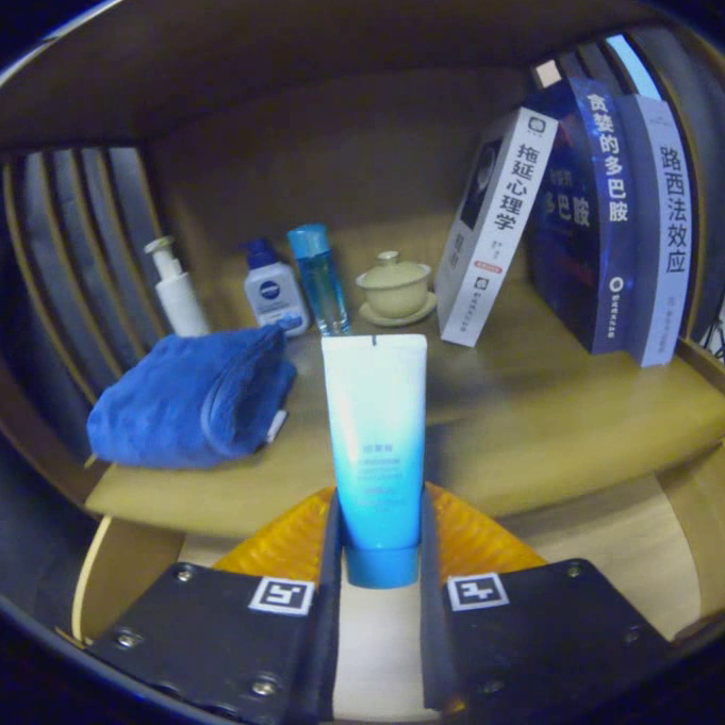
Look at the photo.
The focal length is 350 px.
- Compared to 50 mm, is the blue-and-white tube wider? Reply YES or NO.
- NO.
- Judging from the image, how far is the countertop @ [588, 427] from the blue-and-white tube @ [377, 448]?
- Roughly 153 mm.
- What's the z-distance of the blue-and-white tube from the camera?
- Roughly 121 mm.
